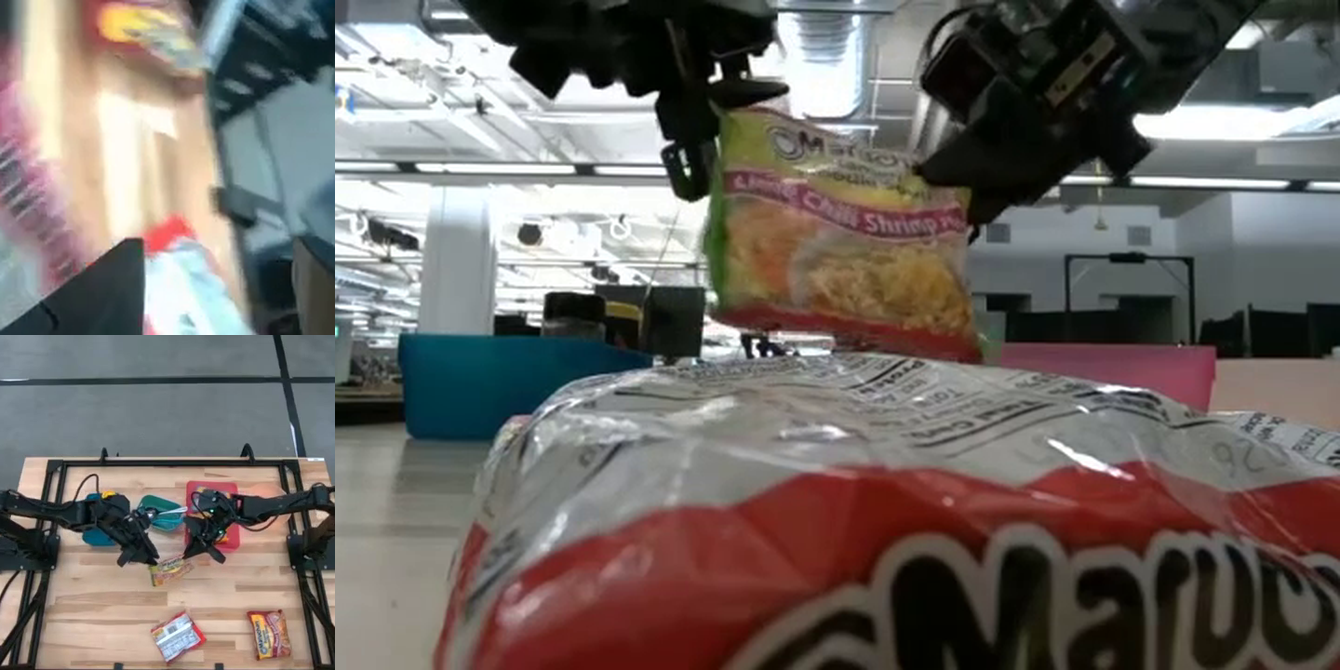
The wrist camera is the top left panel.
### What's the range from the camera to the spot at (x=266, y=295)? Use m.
The spot at (x=266, y=295) sits about 0.473m away.

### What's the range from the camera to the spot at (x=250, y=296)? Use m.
The spot at (x=250, y=296) sits about 0.457m away.

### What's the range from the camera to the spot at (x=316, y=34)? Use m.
The spot at (x=316, y=34) sits about 0.771m away.

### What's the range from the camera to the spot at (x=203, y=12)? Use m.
The spot at (x=203, y=12) sits about 0.628m away.

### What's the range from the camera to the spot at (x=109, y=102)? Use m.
The spot at (x=109, y=102) sits about 0.448m away.

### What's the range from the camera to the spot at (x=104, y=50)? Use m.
The spot at (x=104, y=50) sits about 0.478m away.

